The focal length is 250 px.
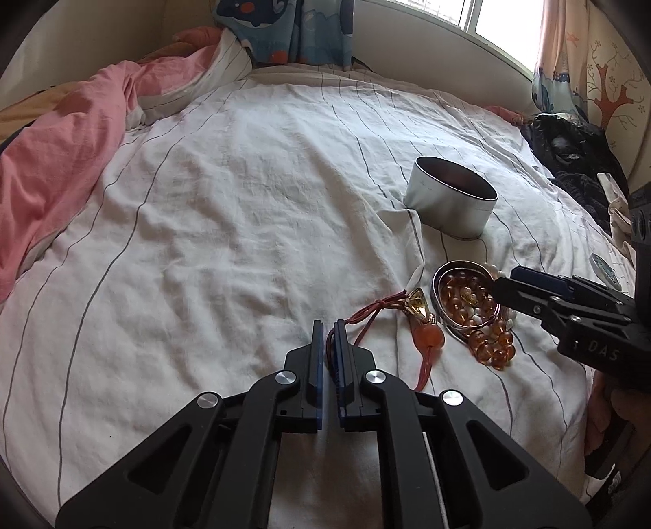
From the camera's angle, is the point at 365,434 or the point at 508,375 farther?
the point at 508,375

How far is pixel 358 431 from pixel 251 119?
0.406 metres

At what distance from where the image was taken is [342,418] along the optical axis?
0.067 metres

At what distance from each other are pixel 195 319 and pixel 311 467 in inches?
3.63

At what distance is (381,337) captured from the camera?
0.425ft

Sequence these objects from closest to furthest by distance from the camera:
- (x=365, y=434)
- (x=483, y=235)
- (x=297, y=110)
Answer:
(x=365, y=434) < (x=483, y=235) < (x=297, y=110)

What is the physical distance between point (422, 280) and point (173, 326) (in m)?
0.164

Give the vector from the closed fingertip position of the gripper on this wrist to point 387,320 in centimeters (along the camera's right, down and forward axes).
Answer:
(3.7, -0.3, 0.8)

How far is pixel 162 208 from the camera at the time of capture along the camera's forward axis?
0.173 meters

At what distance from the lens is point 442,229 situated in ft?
0.726

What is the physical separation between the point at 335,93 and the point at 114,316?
28.52 inches

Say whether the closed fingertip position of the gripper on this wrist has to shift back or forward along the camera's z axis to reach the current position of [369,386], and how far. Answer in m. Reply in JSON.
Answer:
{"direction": "back", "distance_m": 0.056}

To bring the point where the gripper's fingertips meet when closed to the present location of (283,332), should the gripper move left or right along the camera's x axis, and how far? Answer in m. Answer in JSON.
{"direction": "left", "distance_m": 0.020}

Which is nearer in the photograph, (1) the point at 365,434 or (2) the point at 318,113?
(1) the point at 365,434

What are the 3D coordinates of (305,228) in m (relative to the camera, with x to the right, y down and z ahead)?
(-0.013, -0.026, 0.177)

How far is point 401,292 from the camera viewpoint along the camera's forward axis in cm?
14.5

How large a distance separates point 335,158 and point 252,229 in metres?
0.140

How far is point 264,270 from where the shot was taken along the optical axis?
0.480 feet

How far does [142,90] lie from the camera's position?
273mm

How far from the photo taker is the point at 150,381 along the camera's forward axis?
89 mm

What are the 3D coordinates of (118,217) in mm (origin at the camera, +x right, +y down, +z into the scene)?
(-176, -41, 159)

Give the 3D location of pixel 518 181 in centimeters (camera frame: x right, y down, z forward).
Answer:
(39.0, -16.7, 37.0)

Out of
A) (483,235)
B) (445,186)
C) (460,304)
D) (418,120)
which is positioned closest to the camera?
(460,304)

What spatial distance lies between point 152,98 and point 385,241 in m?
0.485

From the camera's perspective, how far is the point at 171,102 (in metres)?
0.362

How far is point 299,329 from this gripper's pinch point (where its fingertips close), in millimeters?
14

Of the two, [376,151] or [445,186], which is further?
[376,151]
